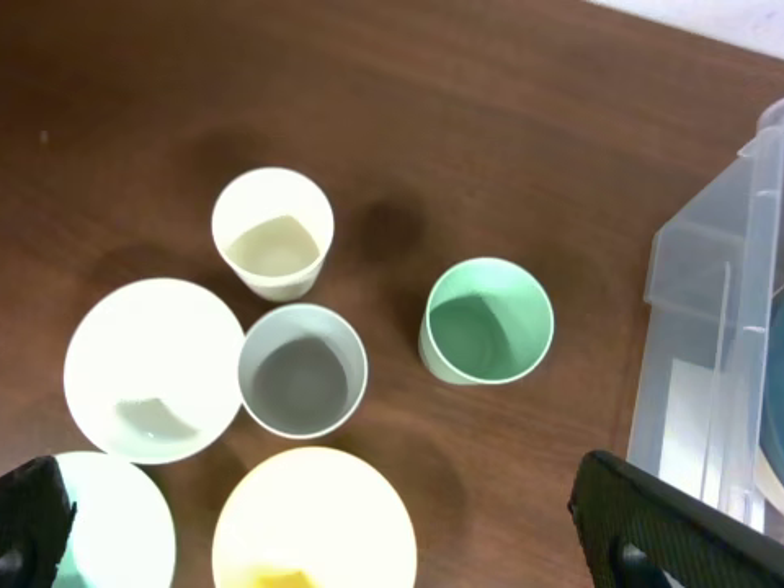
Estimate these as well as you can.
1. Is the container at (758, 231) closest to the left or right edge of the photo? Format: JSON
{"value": "right"}
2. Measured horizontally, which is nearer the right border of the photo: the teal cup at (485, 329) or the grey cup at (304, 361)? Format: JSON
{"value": "the teal cup"}
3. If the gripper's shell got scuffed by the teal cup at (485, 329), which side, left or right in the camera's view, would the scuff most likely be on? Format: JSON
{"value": "right"}
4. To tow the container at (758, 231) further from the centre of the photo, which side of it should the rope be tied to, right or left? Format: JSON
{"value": "right"}
